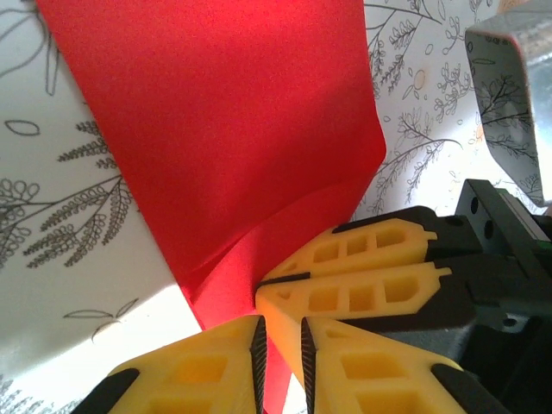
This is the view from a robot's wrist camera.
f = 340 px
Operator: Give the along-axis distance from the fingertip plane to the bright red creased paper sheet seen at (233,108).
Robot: That'd be 3.1cm.
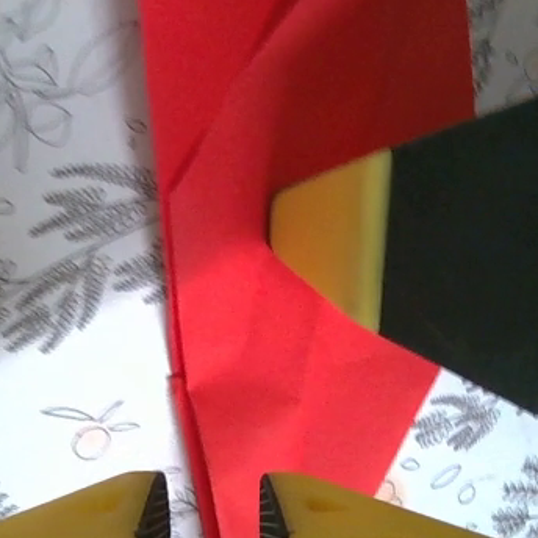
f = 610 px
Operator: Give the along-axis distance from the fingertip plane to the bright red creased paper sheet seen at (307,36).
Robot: That'd be 8.8cm.
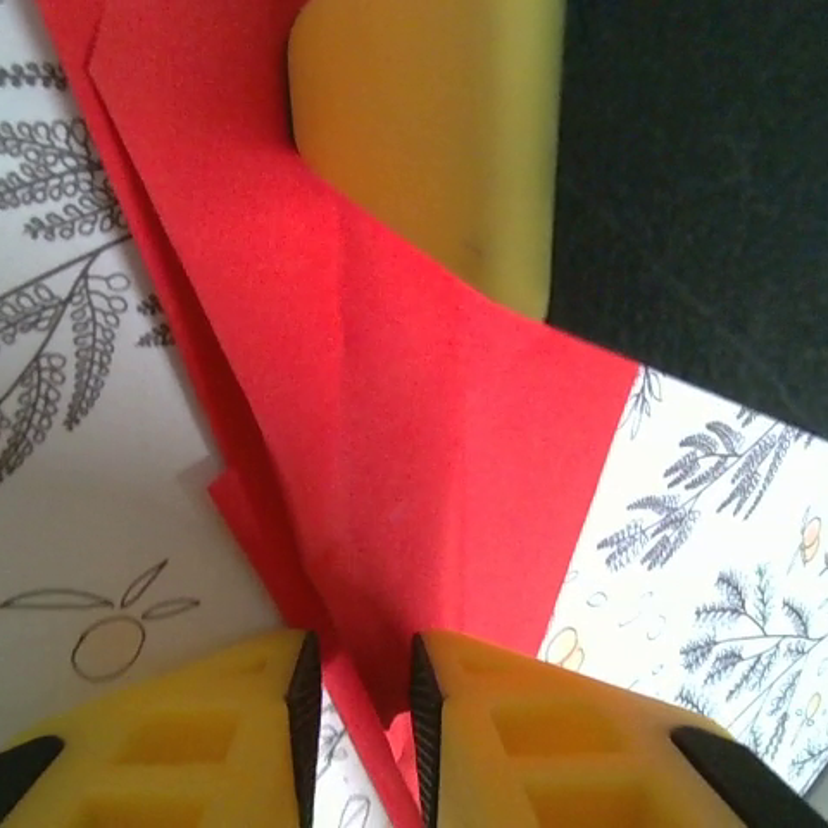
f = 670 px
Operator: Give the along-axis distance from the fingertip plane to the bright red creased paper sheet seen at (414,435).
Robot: That'd be 1.2cm.
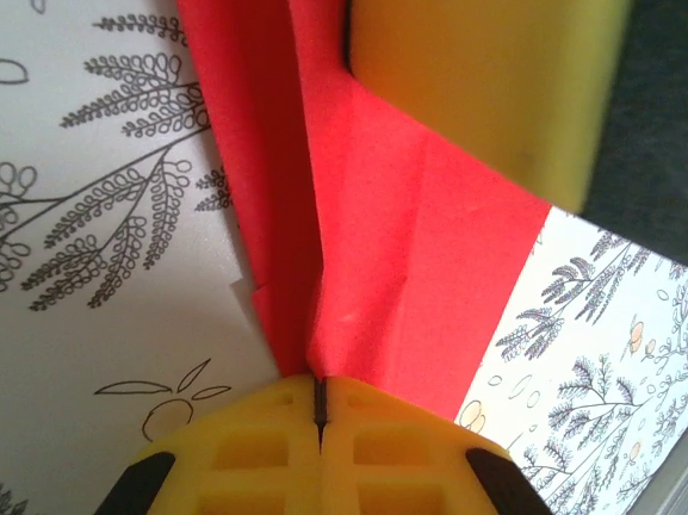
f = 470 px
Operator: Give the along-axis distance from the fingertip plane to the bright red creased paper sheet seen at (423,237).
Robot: That'd be 1.8cm.
